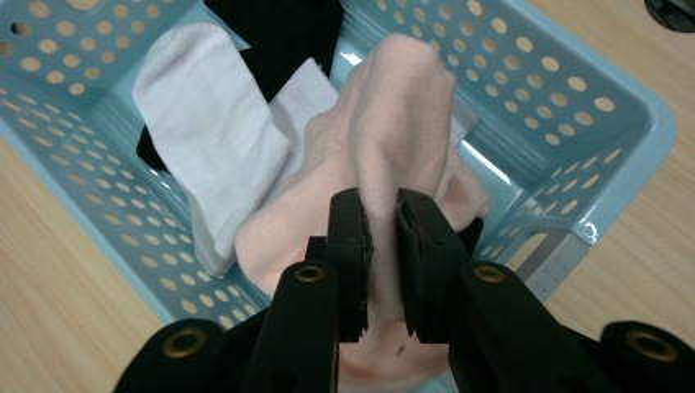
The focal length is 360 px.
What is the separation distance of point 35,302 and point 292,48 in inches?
9.88

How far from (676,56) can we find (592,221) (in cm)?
17.2

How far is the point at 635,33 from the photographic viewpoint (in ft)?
0.752

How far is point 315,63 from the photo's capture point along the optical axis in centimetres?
22.7

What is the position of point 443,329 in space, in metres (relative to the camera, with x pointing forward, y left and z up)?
(0.079, -0.022, -0.030)

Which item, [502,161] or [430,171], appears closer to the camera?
[430,171]

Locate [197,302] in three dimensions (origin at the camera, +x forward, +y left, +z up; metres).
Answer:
(0.173, 0.073, -0.051)

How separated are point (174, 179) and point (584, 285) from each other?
0.896 feet

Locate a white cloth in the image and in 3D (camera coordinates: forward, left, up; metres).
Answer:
[204,140], at (0.228, 0.091, 0.037)

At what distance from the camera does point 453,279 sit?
0.076 m

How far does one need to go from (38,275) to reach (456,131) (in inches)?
11.97

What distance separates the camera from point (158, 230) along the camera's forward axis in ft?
0.662

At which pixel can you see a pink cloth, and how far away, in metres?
(386, 123), 0.107 metres

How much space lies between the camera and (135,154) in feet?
0.829

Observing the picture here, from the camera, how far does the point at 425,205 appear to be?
0.313 ft

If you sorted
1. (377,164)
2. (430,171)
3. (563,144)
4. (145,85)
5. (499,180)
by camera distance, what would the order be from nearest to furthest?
(377,164) → (430,171) → (563,144) → (499,180) → (145,85)

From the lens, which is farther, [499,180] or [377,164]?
[499,180]

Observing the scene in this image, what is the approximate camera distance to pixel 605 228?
0.456 feet

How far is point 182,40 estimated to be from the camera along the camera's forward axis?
24.7 cm
